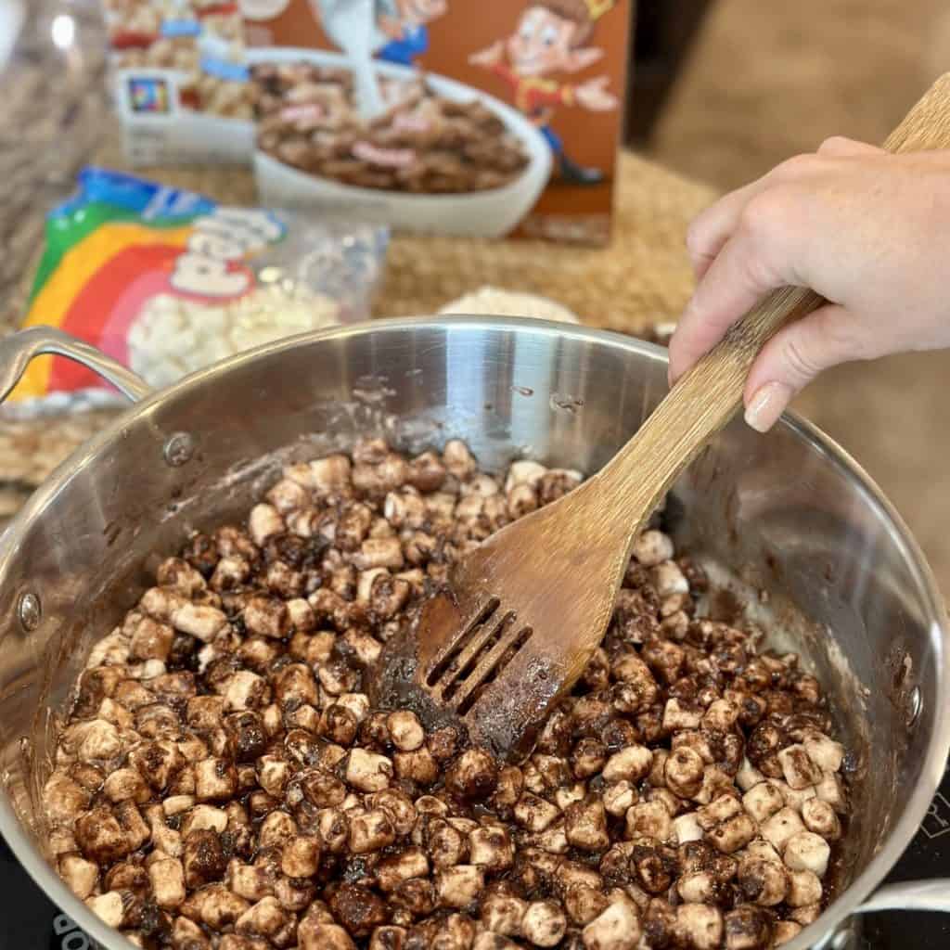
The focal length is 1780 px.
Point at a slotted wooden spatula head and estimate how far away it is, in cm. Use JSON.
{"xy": [514, 624], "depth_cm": 68.7}
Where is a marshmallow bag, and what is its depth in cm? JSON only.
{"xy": [183, 284], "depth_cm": 86.9}
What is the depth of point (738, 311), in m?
0.643
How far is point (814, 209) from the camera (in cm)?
59.9
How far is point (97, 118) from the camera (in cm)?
105.3
